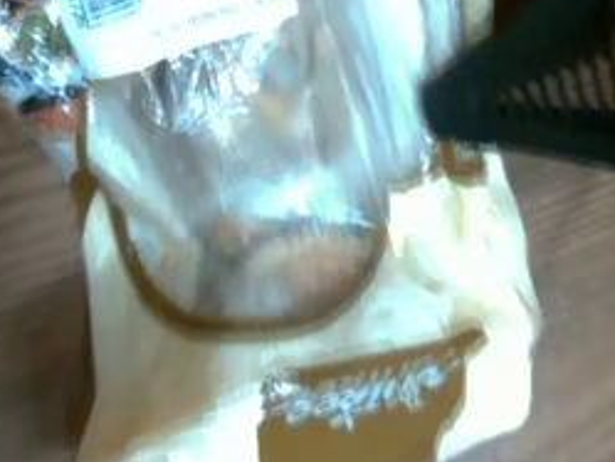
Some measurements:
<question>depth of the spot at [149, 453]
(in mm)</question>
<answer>About 212 millimeters.</answer>
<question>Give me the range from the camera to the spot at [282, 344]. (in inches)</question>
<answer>About 8.9 inches.</answer>
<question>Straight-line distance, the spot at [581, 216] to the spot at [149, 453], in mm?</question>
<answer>About 154 millimeters.</answer>
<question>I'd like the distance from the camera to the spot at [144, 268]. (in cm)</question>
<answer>About 22.0 centimeters.</answer>
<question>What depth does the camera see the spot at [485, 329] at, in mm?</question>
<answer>About 238 millimeters.</answer>
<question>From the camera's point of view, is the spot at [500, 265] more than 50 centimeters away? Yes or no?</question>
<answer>No.</answer>
